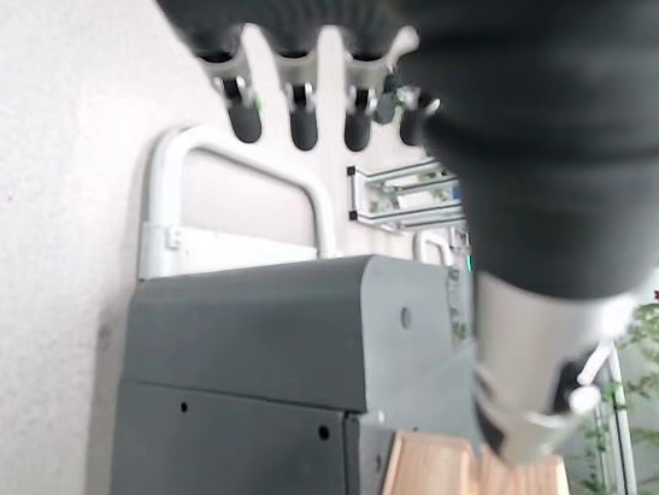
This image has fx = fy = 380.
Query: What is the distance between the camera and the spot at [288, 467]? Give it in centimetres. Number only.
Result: 29.4
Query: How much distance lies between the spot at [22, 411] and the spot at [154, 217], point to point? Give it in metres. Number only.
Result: 0.268
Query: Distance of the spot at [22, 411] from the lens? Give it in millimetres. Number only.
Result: 422
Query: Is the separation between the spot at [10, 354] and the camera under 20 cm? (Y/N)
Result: N
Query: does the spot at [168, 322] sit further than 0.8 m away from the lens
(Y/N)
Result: N
